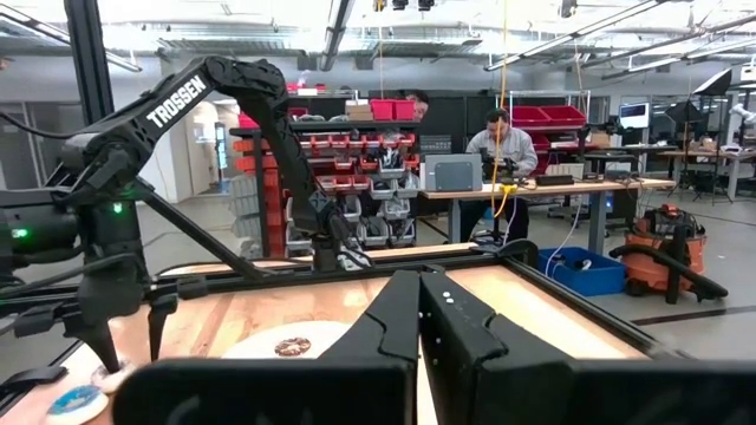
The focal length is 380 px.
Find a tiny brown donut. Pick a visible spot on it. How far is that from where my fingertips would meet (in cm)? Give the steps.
Where the fingertips would meet: at (417, 279), depth: about 10.9 cm
Tiny brown donut: at (292, 347), depth: about 47.3 cm
Ahead = object depth - fingertip depth = 47.3 - 10.9 = 36.4 cm
Right of the fingertips: about -11.9 cm
Down from the fingertips: about 14.7 cm
Total distance = sqrt(ahead^2 + right^2 + down^2) = sqrt(36.4^2 + (-11.9)^2 + 14.7^2) = 41.0 cm
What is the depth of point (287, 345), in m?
0.48
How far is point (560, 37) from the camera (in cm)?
456.4
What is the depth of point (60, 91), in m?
4.44
